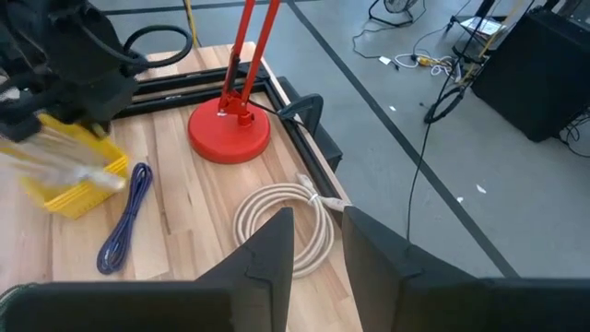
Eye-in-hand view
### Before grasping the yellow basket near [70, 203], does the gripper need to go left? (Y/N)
Y

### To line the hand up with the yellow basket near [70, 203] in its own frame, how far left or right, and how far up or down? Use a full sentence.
It's 30.7 cm left and 12.8 cm down in the gripper's frame.

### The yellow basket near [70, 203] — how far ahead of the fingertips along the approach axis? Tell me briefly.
Close to 25.7 cm.

